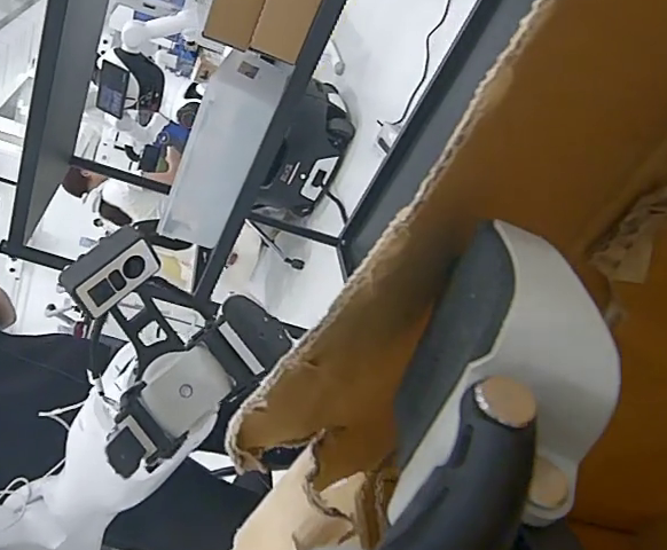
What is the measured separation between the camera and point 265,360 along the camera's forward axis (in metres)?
0.351

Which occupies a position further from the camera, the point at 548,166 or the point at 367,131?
the point at 367,131

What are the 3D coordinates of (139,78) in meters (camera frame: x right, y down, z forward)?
(-0.726, -0.722, 1.954)

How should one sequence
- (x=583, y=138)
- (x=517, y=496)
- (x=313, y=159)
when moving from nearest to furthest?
(x=517, y=496) < (x=583, y=138) < (x=313, y=159)

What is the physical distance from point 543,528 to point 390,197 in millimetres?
1025

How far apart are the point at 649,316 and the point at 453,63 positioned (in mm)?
986

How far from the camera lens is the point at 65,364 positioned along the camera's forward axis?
0.918m

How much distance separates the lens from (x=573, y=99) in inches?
4.18

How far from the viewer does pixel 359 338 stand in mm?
129

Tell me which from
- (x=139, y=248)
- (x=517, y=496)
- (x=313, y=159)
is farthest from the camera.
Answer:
(x=313, y=159)

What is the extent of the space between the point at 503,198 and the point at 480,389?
4.3 centimetres

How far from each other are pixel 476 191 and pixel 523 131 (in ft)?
0.046

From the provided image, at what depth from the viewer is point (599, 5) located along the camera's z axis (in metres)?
0.097

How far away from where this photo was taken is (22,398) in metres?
0.837

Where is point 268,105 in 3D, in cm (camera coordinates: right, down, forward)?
(-8.3, -21.6, 72.1)

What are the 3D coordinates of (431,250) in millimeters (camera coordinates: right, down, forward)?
(19, -4, 119)

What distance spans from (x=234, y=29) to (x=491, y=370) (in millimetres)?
659

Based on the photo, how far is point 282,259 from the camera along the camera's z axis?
2.341m

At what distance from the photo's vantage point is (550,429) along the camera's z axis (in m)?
0.092

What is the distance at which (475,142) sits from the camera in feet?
0.351

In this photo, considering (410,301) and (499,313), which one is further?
(410,301)

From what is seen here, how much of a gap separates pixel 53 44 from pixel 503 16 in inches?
28.41

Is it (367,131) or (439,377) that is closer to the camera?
(439,377)
